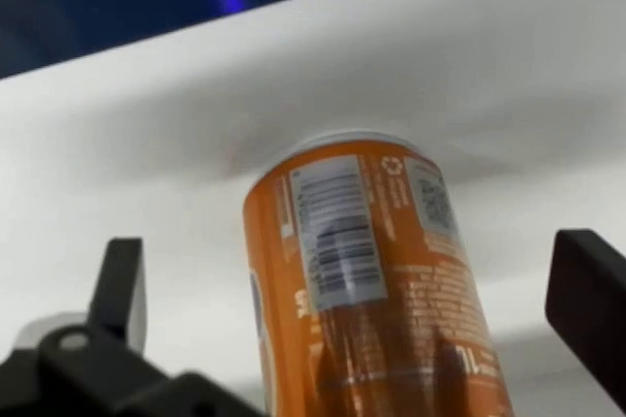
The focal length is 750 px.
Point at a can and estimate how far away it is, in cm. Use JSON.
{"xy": [379, 290], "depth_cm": 17.3}
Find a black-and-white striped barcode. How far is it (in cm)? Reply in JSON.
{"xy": [337, 232], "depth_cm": 18.3}
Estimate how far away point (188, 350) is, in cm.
30.9
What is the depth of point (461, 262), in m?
0.188
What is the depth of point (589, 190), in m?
0.232
